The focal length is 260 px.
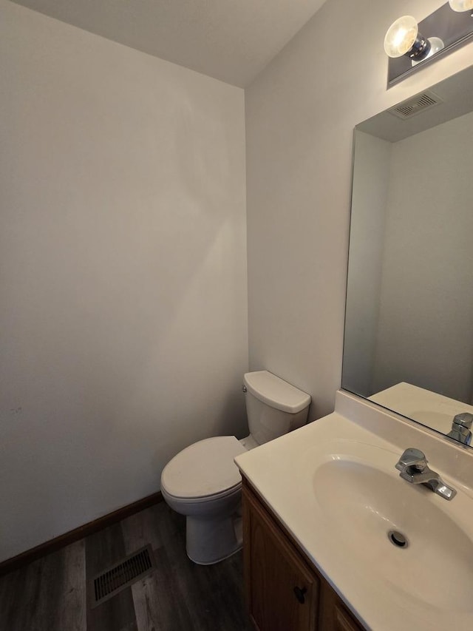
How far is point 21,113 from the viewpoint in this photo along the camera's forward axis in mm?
1064

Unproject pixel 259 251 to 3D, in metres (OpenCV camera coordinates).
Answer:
(0.14, -0.39, 1.56)

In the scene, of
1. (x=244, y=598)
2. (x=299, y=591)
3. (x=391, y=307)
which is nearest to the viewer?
(x=299, y=591)

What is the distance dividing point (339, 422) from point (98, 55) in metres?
1.92

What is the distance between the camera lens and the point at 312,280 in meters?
1.21

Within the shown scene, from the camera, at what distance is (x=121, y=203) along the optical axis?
129 centimetres

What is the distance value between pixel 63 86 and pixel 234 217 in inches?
38.1

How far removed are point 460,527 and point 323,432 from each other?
0.42 meters

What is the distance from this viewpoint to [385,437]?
0.92 metres

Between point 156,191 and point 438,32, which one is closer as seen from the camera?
point 438,32

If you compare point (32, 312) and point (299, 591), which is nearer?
point (299, 591)

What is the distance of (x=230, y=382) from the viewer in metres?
1.79

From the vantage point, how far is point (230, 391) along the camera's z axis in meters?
1.80

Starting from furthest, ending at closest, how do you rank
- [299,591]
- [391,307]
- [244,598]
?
[244,598] > [391,307] > [299,591]

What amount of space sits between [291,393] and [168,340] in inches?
29.8

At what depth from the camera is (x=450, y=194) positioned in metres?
0.77

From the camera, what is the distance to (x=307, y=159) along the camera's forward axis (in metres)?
1.16

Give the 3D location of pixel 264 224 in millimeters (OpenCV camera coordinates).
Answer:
(160, -526, 1481)

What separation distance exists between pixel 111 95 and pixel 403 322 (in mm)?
1617

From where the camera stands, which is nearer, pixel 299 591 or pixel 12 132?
pixel 299 591

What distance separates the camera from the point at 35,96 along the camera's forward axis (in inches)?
42.3

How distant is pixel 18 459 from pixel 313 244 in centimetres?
175

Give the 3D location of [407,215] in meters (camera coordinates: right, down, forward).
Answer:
(0.59, -0.34, 0.88)
